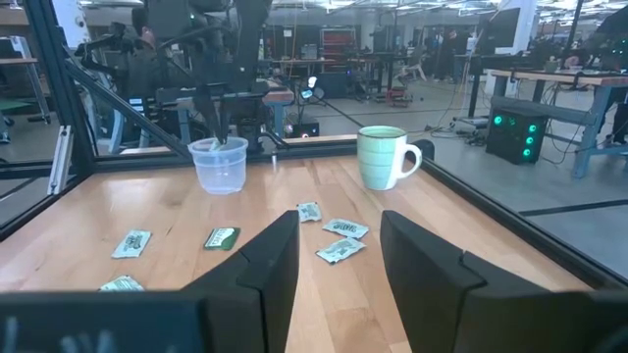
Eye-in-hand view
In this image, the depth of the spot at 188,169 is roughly 29 inches.
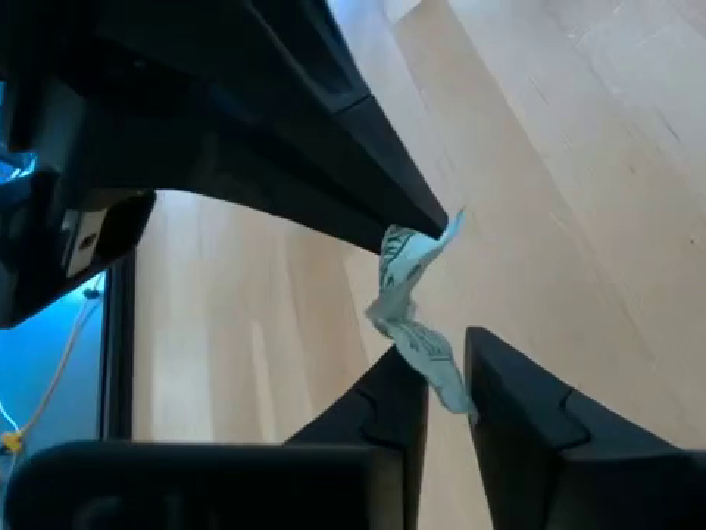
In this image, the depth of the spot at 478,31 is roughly 13 inches.
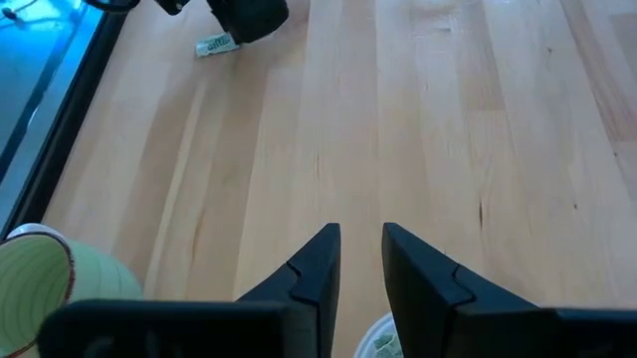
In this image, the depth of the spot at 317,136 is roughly 15 inches.
